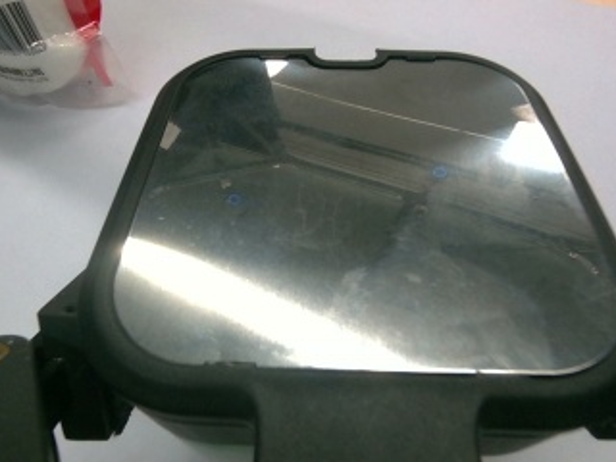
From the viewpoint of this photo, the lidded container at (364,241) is 7.5 centimeters away.
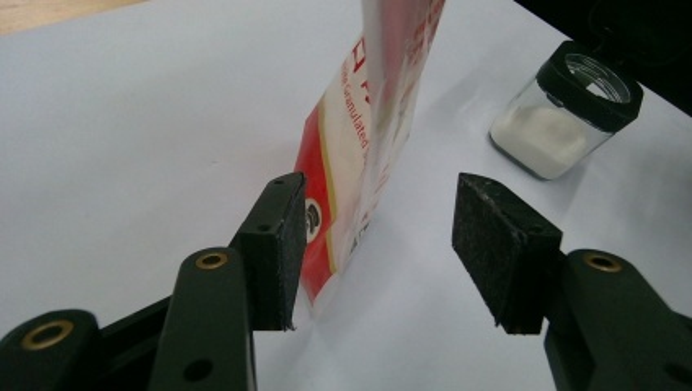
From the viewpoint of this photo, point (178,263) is 18.6 centimeters away.
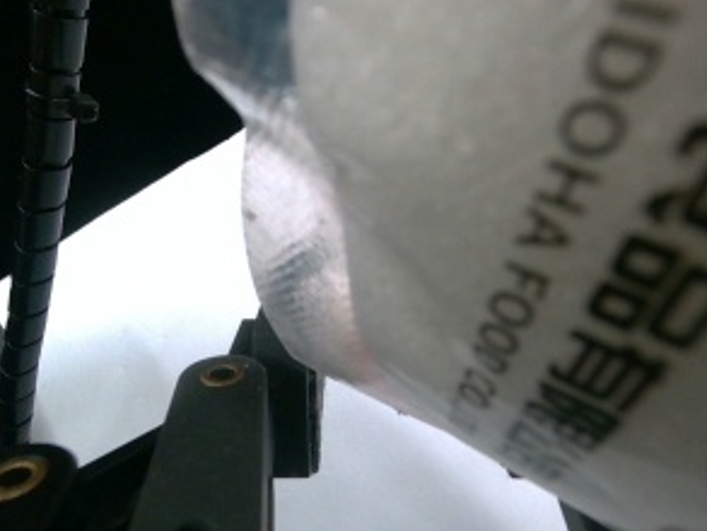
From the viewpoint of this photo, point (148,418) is 25.2 centimeters away.
